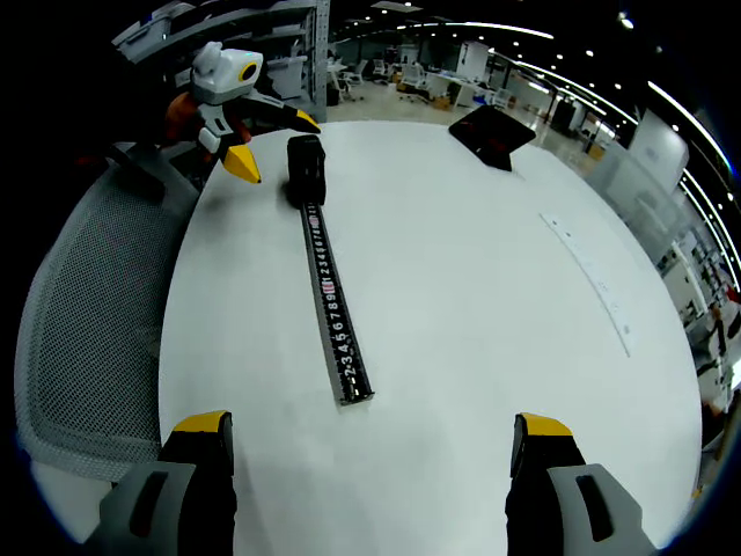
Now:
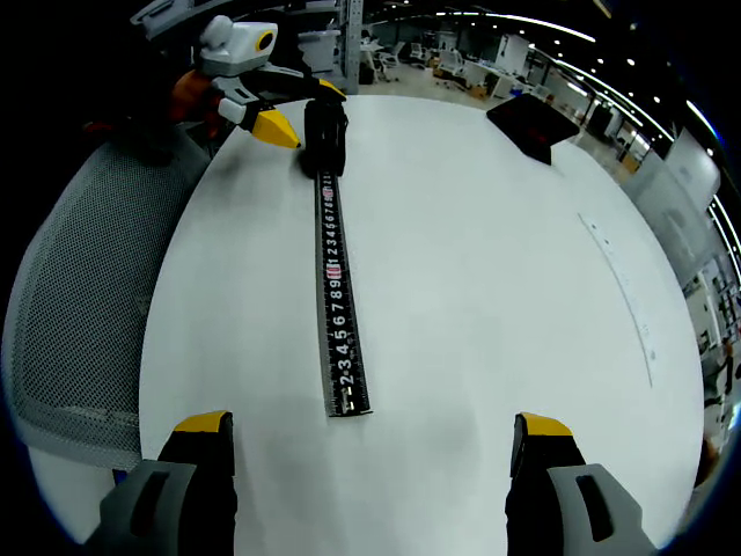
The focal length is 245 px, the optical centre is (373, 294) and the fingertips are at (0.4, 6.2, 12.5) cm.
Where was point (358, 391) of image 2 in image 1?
[361, 380]
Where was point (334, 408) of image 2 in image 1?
[342, 395]
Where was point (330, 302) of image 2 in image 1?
[329, 312]
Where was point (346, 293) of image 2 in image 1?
[341, 304]
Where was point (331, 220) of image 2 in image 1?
[320, 245]
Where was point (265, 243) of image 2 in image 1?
[263, 270]
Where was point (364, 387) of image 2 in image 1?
[365, 376]
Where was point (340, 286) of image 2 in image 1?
[336, 299]
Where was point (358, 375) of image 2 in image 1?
[359, 367]
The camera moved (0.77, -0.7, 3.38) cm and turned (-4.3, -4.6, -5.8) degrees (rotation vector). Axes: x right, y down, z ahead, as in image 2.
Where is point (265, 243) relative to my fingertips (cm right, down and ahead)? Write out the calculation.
Match in image 1: (263, 270)
Lens distortion: small
Without the rotation = (263, 270) rotated by (4.3, 4.6, 5.8) degrees = (289, 242)
Disparity in x = 289 - 265 = 24 px
Pixels from centre = 289 - 373 = -84 px
Depth = (focal length * move right - pixels from centre * move ahead) / disparity = (245 * 0.77 - (-84) * 3.38) / 24 = (188.65 - (-283.92)) / 24 = 472.57 / 24 = 19.7 cm
Right of the camera: about -9.4 cm
Down from the camera: about -4.5 cm
Offset = (right, down, depth) - fingertips = (-9.4, -4.5, 19.7) - (0.4, 6.2, 12.5) = (-9.8, -10.7, 7.2) cm
Between the fingers? no
